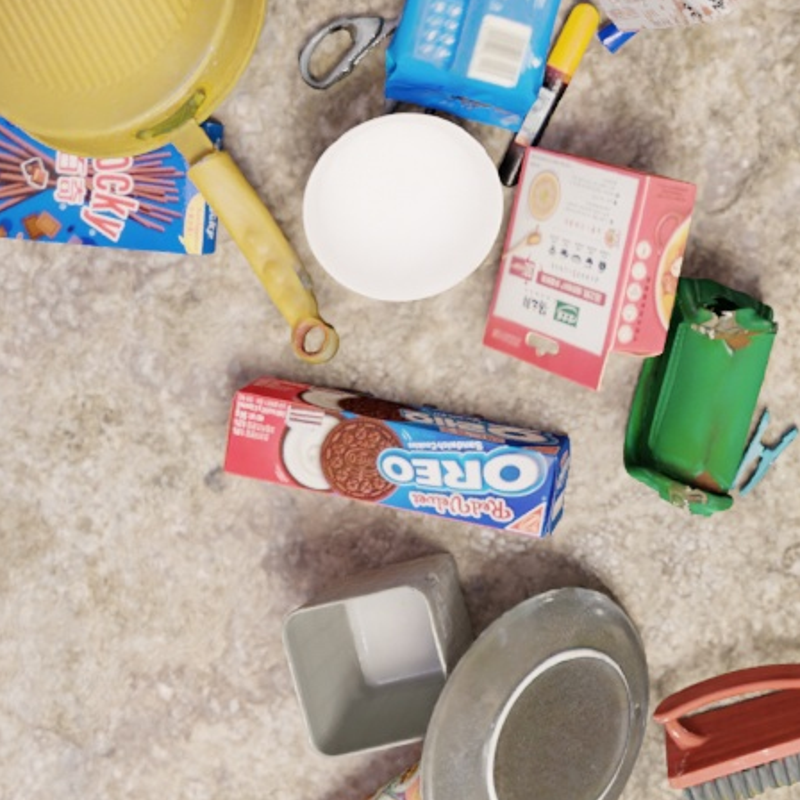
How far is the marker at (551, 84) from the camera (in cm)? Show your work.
Edge pixels: (592, 4), (501, 179)
Real size parallel to the image plane ≈ 12.2 cm
Size in pixels = √((592 - 501)² + (179 - 4)²) = 197 px
Focal length ≈ 1640 px
Distance from the camera = focal length · real size / size in pixels = 1640 · 12.2 / 197 = 101.6 cm
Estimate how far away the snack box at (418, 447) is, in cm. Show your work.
Edge pixels: (229, 416), (566, 486)
Real size parallel to the image plane ≈ 21.3 cm
Size in pixels = √((566 - 229)² + (486 - 416)²) = 344 px
Distance from the camera = focal length · real size / size in pixels = 1640 · 21.3 / 344 = 101.5 cm
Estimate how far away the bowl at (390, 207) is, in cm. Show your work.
Edge pixels: (302, 206), (505, 207)
Real size parallel to the image plane ≈ 12.3 cm
Size in pixels = √((505 - 302)² + (207 - 206)²) = 203 px
Distance from the camera = focal length · real size / size in pixels = 1640 · 12.3 / 203 = 99.4 cm
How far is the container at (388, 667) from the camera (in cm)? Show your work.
Edge pixels: (290, 674), (470, 624)
Real size parallel to the image plane ≈ 11.3 cm
Size in pixels = √((470 - 290)² + (674 - 624)²) = 187 px
Distance from the camera = focal length · real size / size in pixels = 1640 · 11.3 / 187 = 99.1 cm
